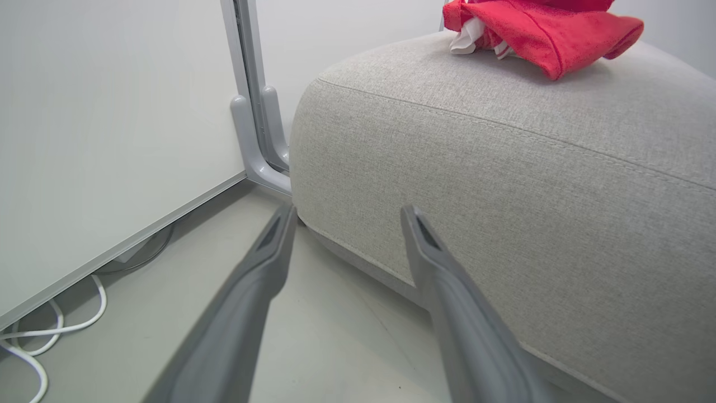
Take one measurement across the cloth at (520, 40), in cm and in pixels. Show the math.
Physical size ≈ 17.5 cm
Edges: (455, 40), (636, 40)
Size in pixels = 636 − 455 = 181 px
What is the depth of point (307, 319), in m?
0.44
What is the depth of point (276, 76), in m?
0.60
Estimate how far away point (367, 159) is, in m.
0.30
